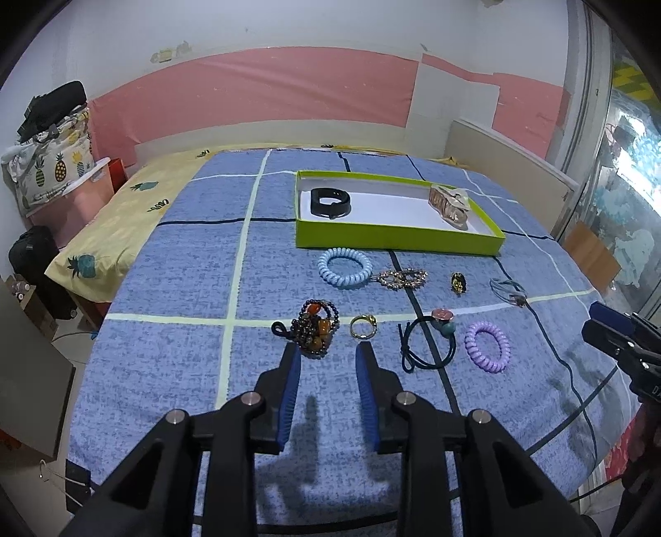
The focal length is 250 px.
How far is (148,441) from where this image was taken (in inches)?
1.96

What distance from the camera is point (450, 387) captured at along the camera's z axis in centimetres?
16.4

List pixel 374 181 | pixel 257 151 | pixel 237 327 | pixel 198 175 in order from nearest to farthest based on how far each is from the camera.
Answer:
pixel 237 327 → pixel 374 181 → pixel 198 175 → pixel 257 151

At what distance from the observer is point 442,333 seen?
0.655ft

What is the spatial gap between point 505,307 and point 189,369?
30.8 cm

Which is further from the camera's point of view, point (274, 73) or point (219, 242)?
point (274, 73)

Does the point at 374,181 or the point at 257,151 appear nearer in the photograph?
the point at 374,181

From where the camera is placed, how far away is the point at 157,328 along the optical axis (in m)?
0.177

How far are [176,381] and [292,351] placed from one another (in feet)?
0.359

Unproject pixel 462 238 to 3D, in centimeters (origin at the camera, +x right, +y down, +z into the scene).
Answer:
(16.4, -5.4, 27.2)

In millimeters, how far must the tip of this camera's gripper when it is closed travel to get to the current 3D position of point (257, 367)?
66

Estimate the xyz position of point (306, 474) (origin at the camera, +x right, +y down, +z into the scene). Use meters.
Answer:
(-0.012, 0.111, 0.117)

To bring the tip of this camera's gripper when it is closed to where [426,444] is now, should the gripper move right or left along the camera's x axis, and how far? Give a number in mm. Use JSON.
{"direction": "right", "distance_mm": 28}

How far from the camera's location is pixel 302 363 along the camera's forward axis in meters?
0.174

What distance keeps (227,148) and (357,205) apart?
1289mm

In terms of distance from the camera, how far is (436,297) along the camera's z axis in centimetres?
23.1

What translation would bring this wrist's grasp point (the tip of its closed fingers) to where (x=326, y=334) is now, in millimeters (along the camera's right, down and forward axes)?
(0, 1, 48)

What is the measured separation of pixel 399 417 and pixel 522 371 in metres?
0.193

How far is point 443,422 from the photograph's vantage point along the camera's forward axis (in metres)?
0.068

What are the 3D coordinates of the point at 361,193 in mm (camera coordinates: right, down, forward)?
(54, -141, 375)

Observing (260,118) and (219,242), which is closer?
(219,242)

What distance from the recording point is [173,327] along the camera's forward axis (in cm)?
18.1

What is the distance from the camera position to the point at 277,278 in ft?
0.762

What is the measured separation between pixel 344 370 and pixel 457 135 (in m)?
1.608

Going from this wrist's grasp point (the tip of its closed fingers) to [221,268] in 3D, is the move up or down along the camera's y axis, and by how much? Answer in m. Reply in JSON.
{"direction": "up", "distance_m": 0.050}

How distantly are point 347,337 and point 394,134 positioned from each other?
1.525 meters

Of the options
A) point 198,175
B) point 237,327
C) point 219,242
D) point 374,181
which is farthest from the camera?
point 198,175
